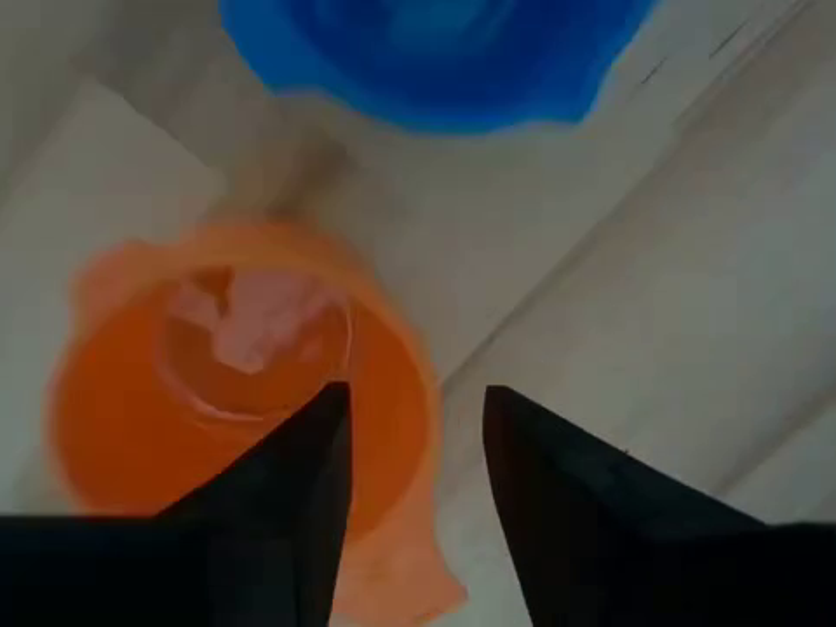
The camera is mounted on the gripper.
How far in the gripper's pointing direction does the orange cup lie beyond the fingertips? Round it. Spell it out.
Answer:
Five centimetres.
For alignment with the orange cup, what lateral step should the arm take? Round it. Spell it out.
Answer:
Left: eight centimetres.
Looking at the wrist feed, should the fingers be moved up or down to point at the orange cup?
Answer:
Down.
